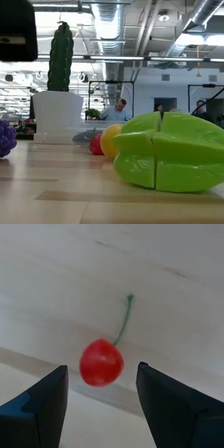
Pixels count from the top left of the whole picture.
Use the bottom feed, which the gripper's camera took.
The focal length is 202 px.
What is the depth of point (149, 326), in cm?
11.9
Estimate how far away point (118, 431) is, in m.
0.13
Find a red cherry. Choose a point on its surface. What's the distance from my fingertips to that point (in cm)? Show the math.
Where the fingertips would meet: at (100, 373), depth: about 11.0 cm
Red cherry: at (100, 362), depth: about 10.7 cm
Ahead = object depth - fingertip depth = 10.7 - 11.0 = -0.3 cm
Right of the fingertips: about 0.0 cm
Down from the fingertips: about -0.6 cm
Total distance = sqrt(ahead^2 + right^2 + down^2) = sqrt((-0.3)^2 + 0.0^2 + (-0.6)^2) = 0.7 cm
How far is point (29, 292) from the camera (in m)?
0.13
